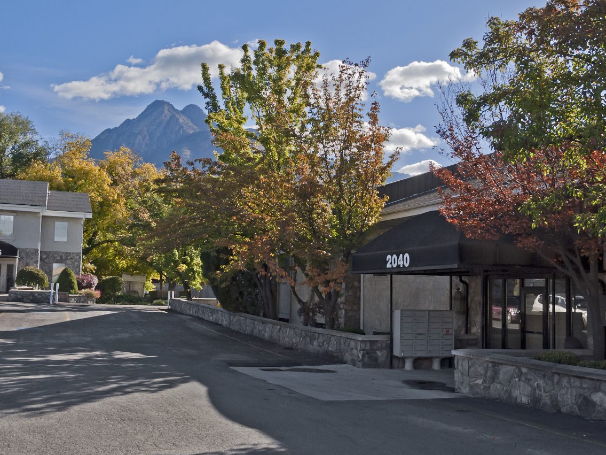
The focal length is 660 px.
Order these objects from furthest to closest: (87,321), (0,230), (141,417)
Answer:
(0,230) > (87,321) > (141,417)

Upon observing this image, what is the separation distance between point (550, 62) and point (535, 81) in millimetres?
784

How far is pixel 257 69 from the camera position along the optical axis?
2904 centimetres

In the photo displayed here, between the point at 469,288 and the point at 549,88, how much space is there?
28.9 ft

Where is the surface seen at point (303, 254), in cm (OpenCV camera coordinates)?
(0, 73, 1770)

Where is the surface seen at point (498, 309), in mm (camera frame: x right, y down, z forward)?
(4955, 2066, 16661)

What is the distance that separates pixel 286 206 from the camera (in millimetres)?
18251

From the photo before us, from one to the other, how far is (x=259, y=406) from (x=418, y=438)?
2776 millimetres

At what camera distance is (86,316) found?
3011 cm

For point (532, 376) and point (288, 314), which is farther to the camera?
point (288, 314)

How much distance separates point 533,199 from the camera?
1037 centimetres

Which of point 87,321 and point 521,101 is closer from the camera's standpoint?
point 521,101

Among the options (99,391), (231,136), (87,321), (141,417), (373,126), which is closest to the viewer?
(141,417)

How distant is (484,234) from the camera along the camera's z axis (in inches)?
470

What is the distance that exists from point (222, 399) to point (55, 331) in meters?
14.3

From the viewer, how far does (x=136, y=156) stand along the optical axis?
210 feet

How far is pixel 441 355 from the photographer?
52.5ft

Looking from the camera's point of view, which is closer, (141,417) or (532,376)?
(141,417)

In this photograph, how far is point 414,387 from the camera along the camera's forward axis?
12807 millimetres

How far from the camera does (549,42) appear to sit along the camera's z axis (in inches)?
400

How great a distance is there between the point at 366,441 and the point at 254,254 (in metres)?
11.0

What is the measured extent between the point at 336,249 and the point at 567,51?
30.4ft

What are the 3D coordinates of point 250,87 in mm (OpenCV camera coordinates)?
(-2303, -6072, 28742)
